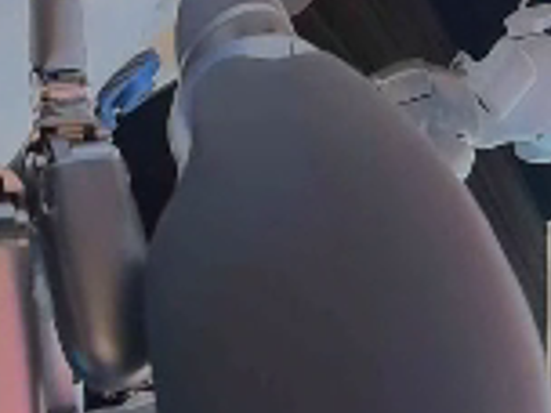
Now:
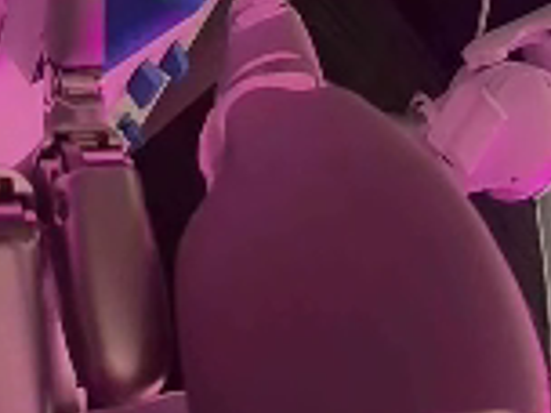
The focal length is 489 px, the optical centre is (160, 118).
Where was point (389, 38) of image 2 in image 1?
[423, 34]
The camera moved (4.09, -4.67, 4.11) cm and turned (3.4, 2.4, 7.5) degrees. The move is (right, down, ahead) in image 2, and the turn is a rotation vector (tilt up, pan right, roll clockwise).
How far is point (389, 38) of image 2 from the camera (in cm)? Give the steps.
Match in image 1: (423, 34)
Lens distortion: too large to triangulate
Depth ≈ 215.0 cm
